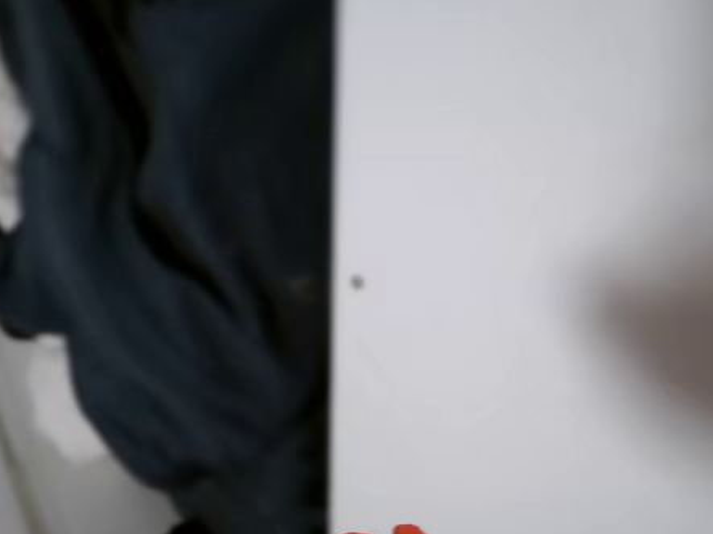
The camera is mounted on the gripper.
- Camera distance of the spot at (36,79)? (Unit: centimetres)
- ~51.6 cm
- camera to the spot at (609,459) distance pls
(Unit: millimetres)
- ~183 mm
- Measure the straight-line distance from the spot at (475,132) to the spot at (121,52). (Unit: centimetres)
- ~39.5 cm
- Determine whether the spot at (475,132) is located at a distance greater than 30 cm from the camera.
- no
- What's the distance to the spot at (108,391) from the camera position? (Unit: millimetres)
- ~621 mm
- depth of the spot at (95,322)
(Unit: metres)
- ~0.540 m
